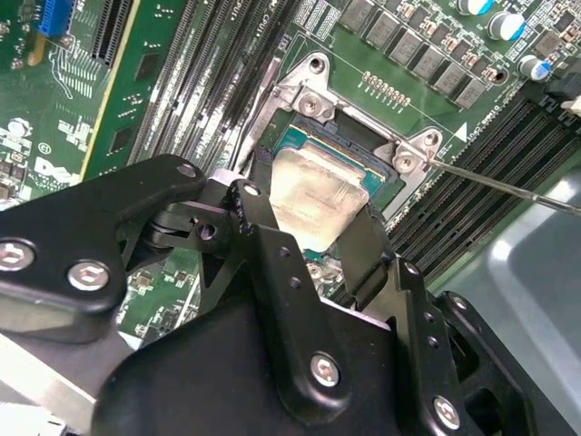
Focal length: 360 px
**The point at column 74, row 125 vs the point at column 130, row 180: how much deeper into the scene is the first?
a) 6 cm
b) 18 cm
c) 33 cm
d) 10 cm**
a

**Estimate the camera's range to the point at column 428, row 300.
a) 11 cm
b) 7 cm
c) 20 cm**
a

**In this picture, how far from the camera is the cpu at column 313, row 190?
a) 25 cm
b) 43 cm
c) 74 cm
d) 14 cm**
d

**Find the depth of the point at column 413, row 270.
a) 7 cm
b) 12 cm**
b

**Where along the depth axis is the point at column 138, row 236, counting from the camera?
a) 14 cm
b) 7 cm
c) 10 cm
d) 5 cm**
c

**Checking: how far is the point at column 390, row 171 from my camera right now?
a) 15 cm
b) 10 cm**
a

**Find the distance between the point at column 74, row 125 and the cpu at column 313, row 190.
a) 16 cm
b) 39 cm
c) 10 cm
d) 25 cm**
c

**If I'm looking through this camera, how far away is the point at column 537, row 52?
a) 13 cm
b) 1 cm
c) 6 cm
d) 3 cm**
a

